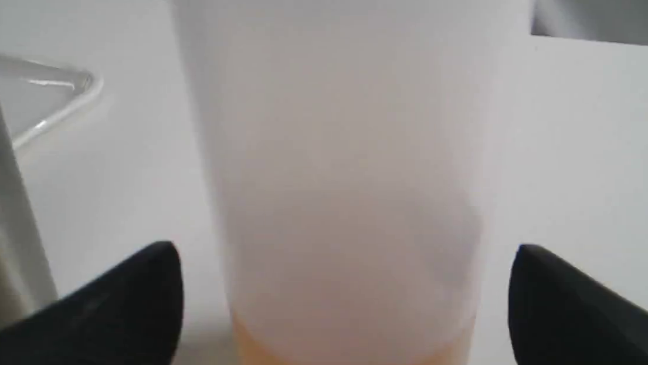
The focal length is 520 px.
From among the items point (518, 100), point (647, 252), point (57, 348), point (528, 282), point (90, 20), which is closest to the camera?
point (57, 348)

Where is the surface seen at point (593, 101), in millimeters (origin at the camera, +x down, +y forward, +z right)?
(-53, 338, 176)

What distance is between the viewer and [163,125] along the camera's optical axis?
314 millimetres

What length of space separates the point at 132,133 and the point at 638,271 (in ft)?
0.874

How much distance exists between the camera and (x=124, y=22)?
44.9 cm

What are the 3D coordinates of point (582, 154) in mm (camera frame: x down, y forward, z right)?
(-16, 289, 144)

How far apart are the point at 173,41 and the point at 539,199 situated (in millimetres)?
301

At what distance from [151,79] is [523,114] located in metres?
0.247

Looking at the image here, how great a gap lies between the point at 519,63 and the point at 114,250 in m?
0.299

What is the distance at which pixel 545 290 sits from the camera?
101 mm

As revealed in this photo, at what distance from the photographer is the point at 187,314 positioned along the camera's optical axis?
7.97 inches

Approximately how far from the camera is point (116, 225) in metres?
0.242

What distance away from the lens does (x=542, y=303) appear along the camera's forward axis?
0.102 m

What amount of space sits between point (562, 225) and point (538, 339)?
15.4 cm

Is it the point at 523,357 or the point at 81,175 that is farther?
the point at 81,175

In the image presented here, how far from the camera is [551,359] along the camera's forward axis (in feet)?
0.326

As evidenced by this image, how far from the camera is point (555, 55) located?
0.393 metres

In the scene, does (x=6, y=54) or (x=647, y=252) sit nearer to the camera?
(x=647, y=252)

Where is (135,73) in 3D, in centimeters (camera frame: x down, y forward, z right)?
(-7.6, 36.9, -13.1)

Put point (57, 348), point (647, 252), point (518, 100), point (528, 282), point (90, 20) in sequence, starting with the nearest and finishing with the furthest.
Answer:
1. point (57, 348)
2. point (528, 282)
3. point (647, 252)
4. point (518, 100)
5. point (90, 20)

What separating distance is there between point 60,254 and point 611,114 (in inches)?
12.39

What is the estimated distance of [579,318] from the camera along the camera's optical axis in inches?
3.49

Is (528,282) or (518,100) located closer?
(528,282)
